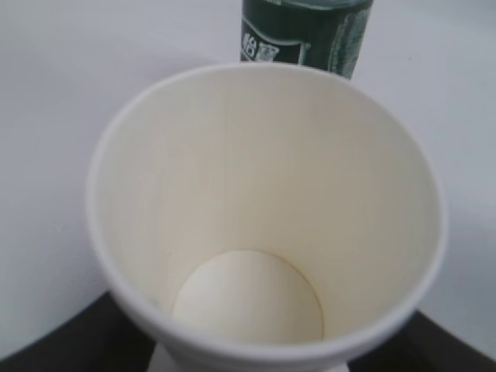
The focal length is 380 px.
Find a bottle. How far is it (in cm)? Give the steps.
Location: (318, 34)
Opposite edges: (242, 33), (362, 39)
Size in the image = √((362 - 242)² + (39 - 33)²) = 120 px
Actual size ≈ 5.7 cm
Depth = focal length × actual size / size in the image = 380 × 5.7 / 120 = 18.1 cm
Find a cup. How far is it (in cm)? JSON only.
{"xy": [266, 211], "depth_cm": 14.1}
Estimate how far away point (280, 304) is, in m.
0.146
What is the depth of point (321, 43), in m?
0.169
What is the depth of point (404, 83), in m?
0.263
